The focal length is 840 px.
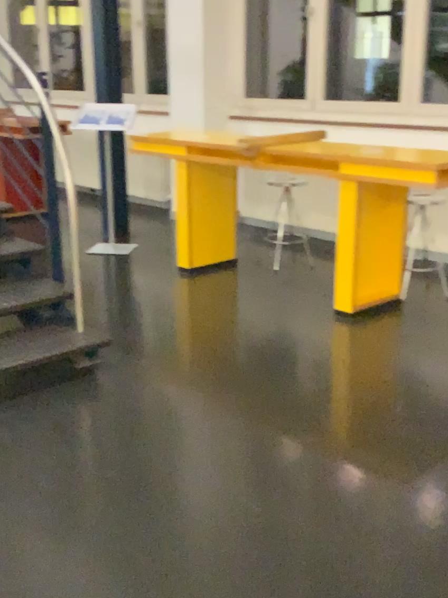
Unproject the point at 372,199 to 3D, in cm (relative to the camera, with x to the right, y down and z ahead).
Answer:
(81, -55, 463)

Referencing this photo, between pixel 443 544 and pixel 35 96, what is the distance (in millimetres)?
2639

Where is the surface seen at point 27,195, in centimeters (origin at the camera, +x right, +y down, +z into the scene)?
(-103, -55, 439)

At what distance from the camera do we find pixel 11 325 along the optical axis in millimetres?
3978

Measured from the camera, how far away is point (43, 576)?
92.4 inches

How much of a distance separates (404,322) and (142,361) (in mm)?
1455

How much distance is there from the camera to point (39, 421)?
3.36 meters

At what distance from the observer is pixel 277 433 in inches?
127

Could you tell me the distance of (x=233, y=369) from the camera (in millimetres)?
3846

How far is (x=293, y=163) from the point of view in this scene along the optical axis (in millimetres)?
4709

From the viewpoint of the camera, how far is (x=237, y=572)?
236 centimetres

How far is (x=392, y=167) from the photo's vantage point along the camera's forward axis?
4311mm

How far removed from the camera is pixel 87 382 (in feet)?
12.3

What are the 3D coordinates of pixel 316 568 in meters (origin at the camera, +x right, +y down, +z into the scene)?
(0.27, 0.77, 2.38)

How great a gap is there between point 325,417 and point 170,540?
1.05 m
